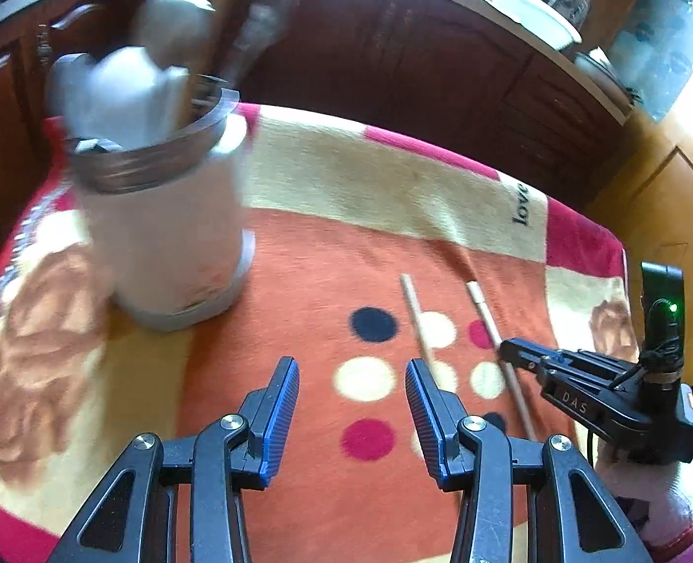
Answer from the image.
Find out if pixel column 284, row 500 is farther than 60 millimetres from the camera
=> Yes.
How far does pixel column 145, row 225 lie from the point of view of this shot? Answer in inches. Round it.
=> Its depth is about 4 inches.
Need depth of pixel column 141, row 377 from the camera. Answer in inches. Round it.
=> That's 6 inches.
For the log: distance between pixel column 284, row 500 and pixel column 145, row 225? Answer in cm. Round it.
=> About 16 centimetres.
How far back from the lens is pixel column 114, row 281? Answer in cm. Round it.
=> I'd estimate 13 centimetres.
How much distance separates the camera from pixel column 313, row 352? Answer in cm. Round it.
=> It's roughly 19 centimetres from the lens.
